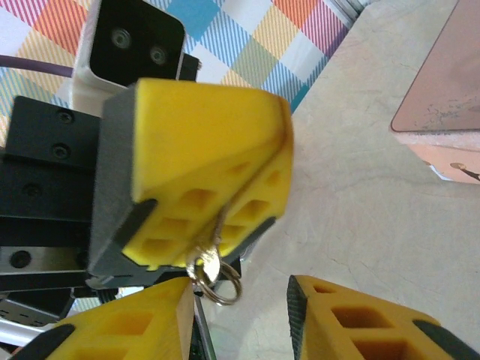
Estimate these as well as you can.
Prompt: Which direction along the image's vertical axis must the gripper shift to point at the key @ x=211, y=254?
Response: up

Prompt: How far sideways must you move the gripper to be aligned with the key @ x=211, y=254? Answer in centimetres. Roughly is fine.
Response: 1 to the left

